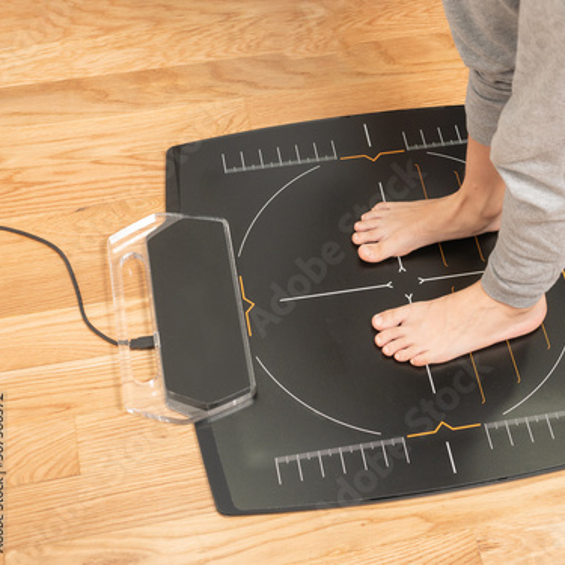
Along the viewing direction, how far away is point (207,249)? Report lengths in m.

Roughly 1.77 metres.

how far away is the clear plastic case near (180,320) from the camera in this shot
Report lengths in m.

I'd say 1.72 metres.

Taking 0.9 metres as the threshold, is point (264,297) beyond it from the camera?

Yes

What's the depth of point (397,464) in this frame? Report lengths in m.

1.63 metres from the camera.

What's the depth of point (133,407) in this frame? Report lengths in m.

Around 1.64 metres.

